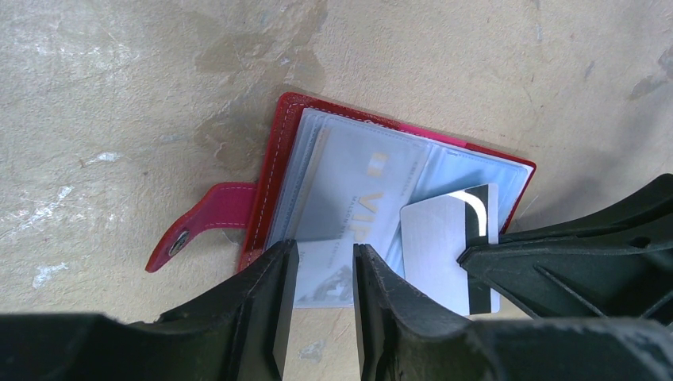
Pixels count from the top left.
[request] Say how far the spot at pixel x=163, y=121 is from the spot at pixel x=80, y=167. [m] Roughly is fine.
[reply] 0.03 m
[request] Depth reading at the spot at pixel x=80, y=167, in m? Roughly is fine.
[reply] 0.12 m
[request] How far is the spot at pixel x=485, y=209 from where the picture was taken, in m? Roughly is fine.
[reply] 0.18 m
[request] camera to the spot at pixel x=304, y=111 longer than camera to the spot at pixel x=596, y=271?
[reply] no
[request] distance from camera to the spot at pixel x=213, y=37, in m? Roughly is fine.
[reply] 0.12 m
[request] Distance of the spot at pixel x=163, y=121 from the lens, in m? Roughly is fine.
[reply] 0.12 m
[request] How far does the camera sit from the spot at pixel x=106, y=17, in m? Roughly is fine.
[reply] 0.11 m
